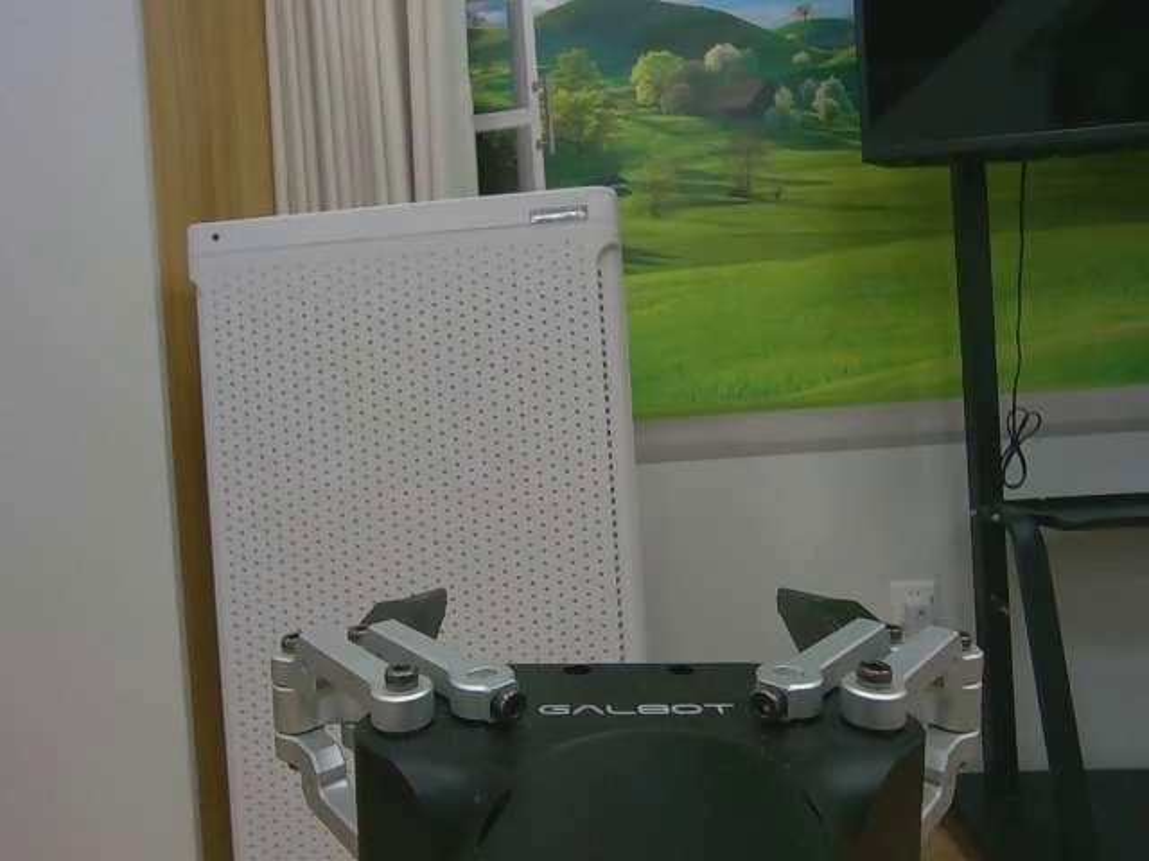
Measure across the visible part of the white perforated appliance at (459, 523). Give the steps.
Real size ≈ 53.8 cm
Edge pixels: (214, 542), (634, 511)
Size in pixels = sqrt((634 - 214)^2 + (542 - 511)^2) = 421 px
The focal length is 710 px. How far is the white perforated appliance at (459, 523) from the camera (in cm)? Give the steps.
Depth = focal length * real size / size in pixels = 710 * 53.8 / 421 = 90.7 cm
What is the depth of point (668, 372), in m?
1.362
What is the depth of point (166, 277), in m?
0.956
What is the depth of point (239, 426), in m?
0.893
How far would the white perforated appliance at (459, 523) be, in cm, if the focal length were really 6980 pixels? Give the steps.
Depth = focal length * real size / size in pixels = 6980 * 53.8 / 421 = 892.0 cm
